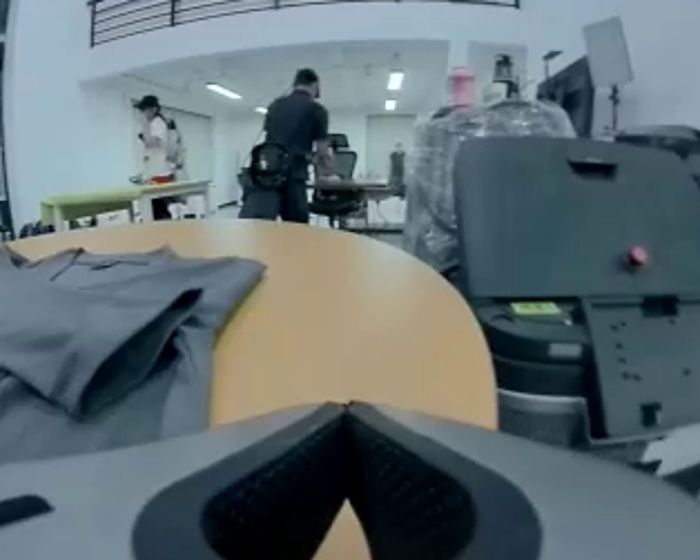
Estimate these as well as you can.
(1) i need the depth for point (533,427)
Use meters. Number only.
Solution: 0.37
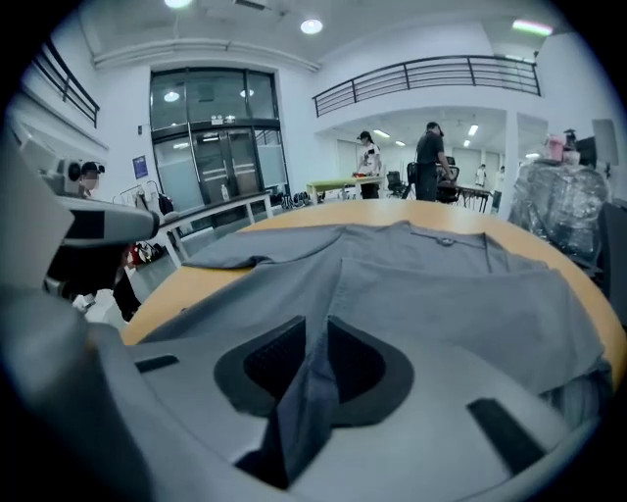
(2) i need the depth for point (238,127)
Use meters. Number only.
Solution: 3.08
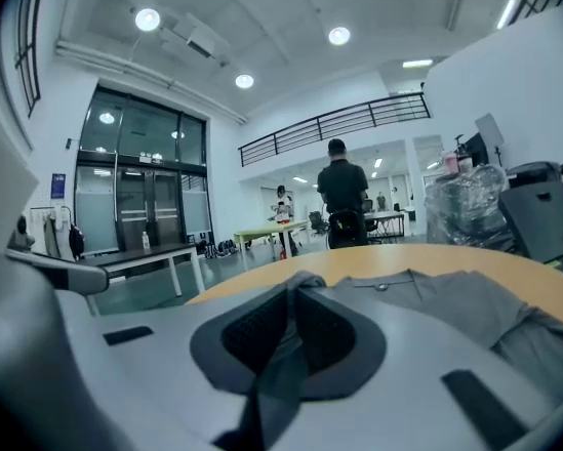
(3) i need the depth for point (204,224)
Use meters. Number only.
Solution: 4.54
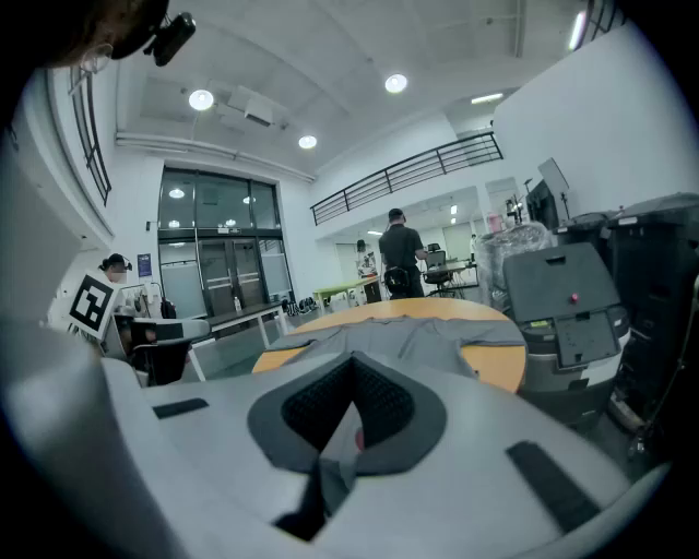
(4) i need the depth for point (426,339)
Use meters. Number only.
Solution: 0.49
